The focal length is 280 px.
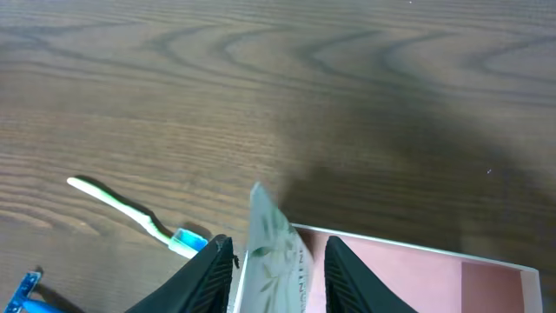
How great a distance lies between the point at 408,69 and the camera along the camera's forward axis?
13.08 inches

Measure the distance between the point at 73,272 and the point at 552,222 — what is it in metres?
0.49

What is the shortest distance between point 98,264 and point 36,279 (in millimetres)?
68

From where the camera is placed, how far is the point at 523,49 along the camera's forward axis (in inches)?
12.78

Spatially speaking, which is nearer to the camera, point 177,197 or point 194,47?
point 177,197

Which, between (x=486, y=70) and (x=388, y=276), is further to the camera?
(x=486, y=70)

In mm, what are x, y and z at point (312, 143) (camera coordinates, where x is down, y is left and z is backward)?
(-13, -41, -318)

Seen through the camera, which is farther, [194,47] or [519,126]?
[194,47]

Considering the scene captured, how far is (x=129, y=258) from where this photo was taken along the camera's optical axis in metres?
0.30

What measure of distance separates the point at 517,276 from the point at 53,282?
1.390 ft

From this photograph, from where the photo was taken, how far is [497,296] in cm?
21.0

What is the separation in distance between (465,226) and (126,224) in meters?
0.35

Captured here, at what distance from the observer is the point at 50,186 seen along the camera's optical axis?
0.34 meters

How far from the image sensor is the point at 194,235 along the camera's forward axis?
296mm

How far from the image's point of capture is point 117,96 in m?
0.36

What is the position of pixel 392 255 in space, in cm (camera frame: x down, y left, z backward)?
(9.8, -11.4, -27.4)

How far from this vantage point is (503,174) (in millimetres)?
287
